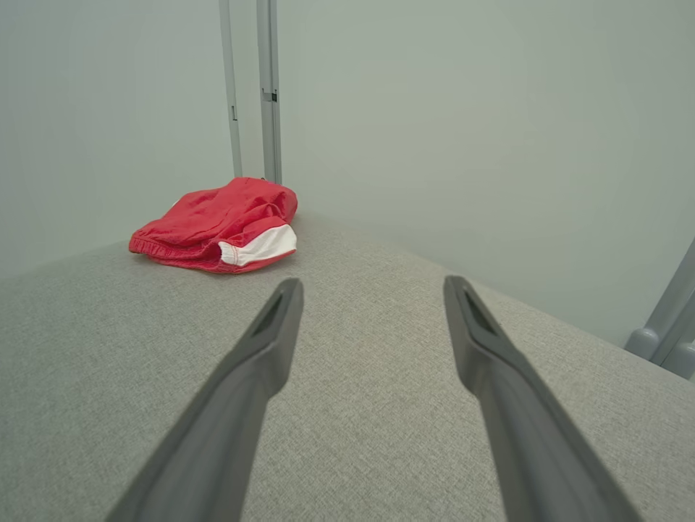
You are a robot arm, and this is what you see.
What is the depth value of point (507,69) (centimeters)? 57.6 centimeters
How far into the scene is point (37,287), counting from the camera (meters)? 0.381 meters
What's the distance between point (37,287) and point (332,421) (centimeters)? 35.9 centimeters
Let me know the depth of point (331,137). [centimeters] 89.0 centimeters
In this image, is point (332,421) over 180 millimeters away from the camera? Yes
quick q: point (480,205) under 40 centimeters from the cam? No
